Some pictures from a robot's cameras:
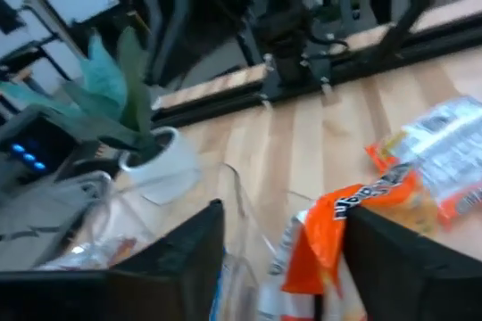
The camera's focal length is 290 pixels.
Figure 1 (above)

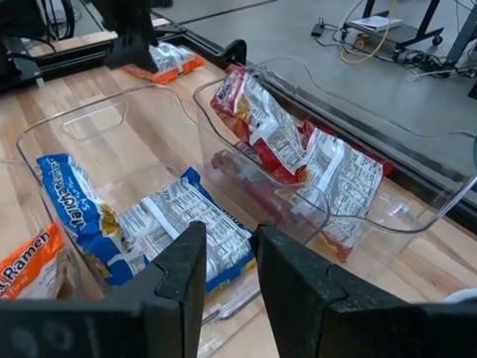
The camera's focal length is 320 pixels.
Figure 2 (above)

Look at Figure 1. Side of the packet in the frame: right.
